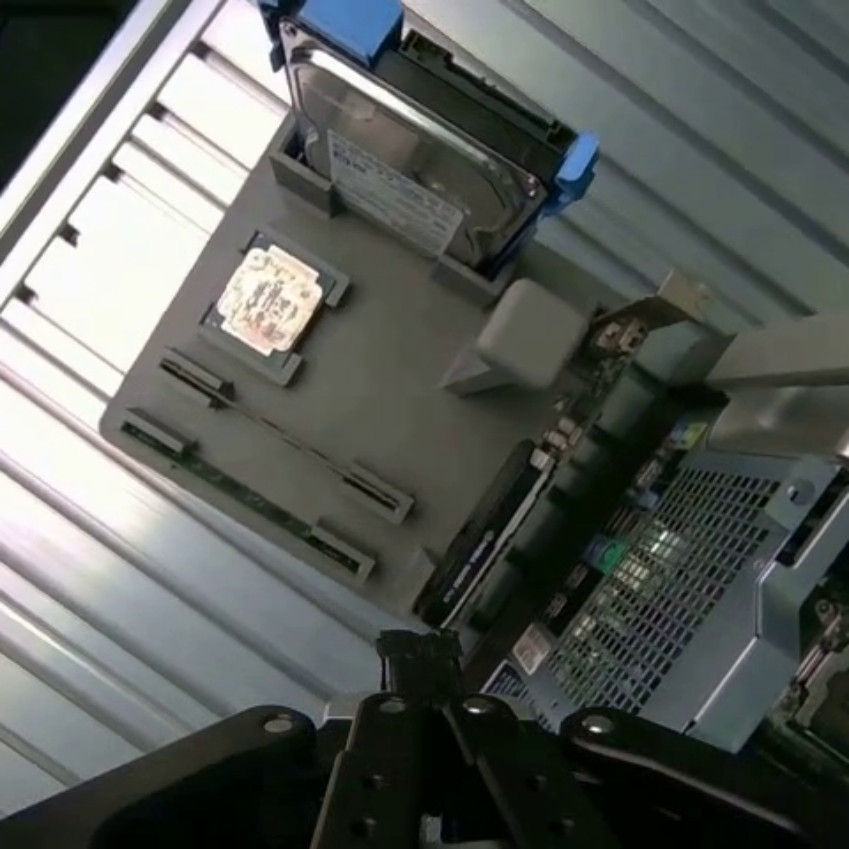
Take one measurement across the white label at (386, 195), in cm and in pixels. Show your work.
Physical size ≈ 6.2 cm
Edge pixels: (331, 161), (454, 238)
Size in the image = √((454 − 331)² + (238 − 161)²) = 145 px
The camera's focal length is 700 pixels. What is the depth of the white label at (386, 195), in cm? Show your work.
Distance = focal length × physical size ÷ size in the image = 700 × 6.2 ÷ 145 = 29.9 cm
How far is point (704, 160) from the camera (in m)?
0.375
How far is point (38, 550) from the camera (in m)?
0.369
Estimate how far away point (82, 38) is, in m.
1.118
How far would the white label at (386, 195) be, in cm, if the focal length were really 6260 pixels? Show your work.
Distance = focal length × physical size ÷ size in the image = 6260 × 6.2 ÷ 145 = 267.7 cm
